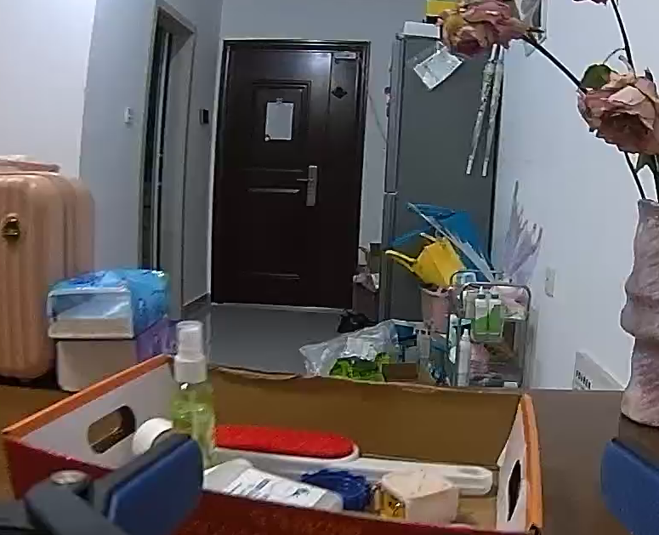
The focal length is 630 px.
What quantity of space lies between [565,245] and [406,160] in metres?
1.459

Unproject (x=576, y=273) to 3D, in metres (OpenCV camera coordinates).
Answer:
(0.685, 0.014, 1.675)

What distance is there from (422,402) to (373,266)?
12.357ft

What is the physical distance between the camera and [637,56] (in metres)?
1.240

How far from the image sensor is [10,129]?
2.795m

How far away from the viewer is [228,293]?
5.089 metres

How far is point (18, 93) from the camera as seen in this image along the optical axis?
2776 mm

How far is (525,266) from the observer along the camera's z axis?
7.617 feet

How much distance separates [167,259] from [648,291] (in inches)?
156.78

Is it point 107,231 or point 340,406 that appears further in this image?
point 107,231

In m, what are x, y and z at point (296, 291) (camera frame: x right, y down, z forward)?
(-0.266, 0.189, 5.066)

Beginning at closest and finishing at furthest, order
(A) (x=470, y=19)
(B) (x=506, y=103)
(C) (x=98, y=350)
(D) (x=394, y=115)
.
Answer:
1. (A) (x=470, y=19)
2. (C) (x=98, y=350)
3. (B) (x=506, y=103)
4. (D) (x=394, y=115)

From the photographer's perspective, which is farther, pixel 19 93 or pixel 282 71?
pixel 282 71

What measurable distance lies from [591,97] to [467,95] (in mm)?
2747

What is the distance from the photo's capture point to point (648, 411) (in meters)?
0.595

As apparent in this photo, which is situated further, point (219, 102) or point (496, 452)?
point (219, 102)

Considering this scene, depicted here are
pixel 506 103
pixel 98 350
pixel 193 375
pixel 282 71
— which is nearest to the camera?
pixel 193 375

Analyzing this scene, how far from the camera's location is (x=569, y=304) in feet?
5.674

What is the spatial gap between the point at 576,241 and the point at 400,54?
177.4 centimetres

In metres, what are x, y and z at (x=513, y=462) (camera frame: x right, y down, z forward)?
(0.130, 0.140, 0.425)

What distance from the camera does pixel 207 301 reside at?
16.721 feet

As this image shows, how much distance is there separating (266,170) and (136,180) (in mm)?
1527

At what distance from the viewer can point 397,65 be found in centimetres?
310.5
